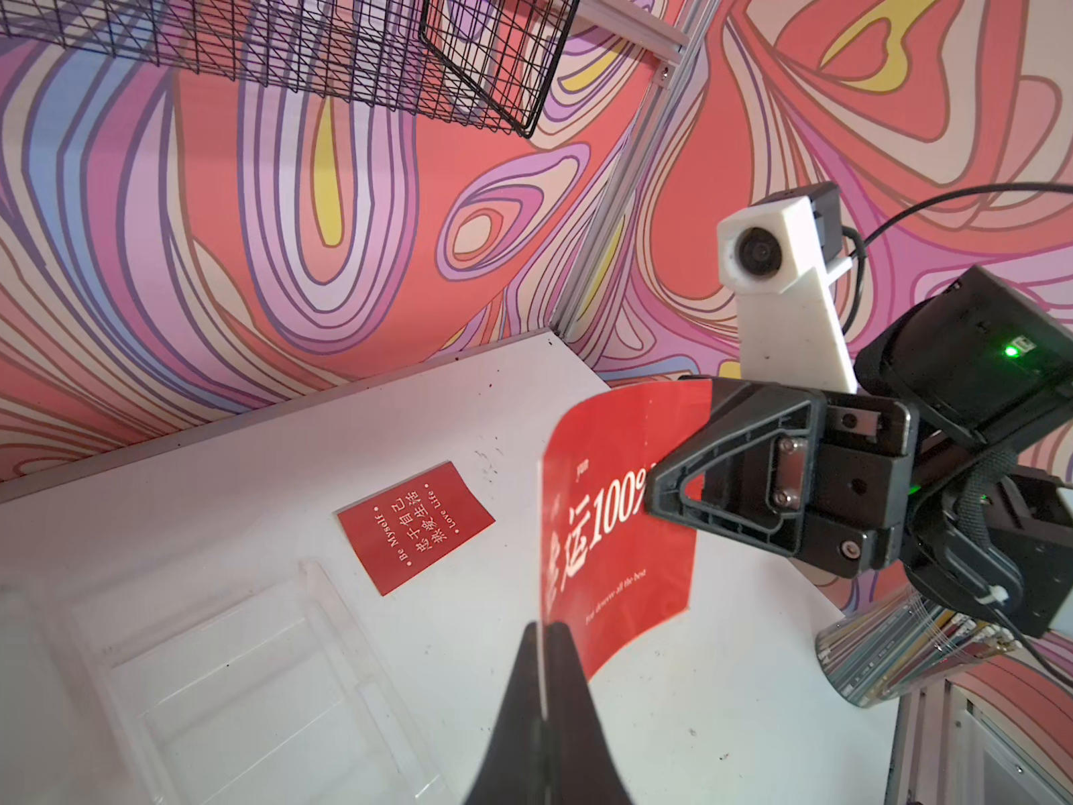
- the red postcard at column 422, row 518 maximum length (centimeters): 14
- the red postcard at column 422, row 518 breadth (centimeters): 9
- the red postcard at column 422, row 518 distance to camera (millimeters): 498
